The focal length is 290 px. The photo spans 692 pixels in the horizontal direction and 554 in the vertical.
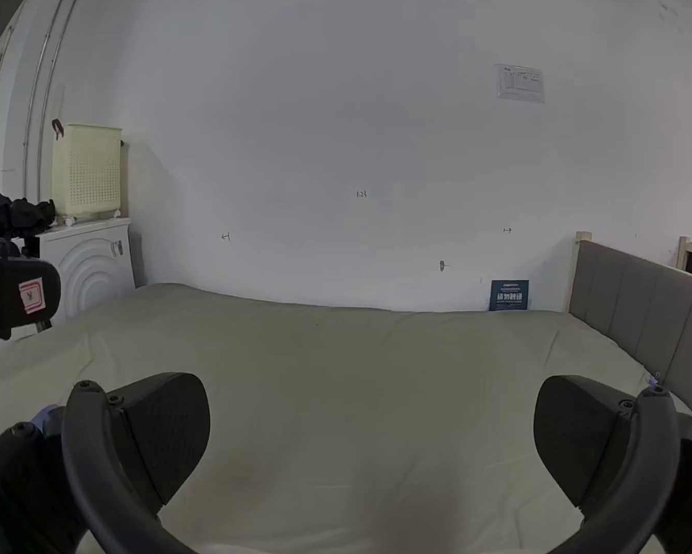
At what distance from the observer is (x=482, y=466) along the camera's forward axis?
1.423ft

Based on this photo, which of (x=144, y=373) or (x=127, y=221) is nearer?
(x=144, y=373)

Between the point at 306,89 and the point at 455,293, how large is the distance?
1076mm

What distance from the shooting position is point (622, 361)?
22.06 inches

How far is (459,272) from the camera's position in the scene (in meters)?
1.157

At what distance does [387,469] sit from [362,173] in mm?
1010

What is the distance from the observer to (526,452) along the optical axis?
43.5 centimetres

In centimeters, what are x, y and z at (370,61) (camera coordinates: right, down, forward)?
(8.2, -87.6, 97.5)

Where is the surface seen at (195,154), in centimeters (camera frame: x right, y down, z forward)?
(-75.3, -56.8, 123.2)

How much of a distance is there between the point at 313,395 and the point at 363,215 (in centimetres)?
74.0

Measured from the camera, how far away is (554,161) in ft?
3.113

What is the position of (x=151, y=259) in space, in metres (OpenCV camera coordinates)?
(-1.115, -0.063, 1.455)

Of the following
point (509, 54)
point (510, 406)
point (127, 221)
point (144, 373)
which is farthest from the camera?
point (127, 221)

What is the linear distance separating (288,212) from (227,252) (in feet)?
1.226

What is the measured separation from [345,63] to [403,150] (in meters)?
0.458

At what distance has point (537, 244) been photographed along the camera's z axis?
1061 mm

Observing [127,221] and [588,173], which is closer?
[588,173]

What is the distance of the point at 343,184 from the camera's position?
1.145m

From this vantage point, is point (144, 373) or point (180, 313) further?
point (180, 313)

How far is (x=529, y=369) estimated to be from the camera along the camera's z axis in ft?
2.263

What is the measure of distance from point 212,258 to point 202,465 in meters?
1.086

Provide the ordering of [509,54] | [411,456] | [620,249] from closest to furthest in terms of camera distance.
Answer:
1. [411,456]
2. [509,54]
3. [620,249]

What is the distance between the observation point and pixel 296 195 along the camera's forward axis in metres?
1.194
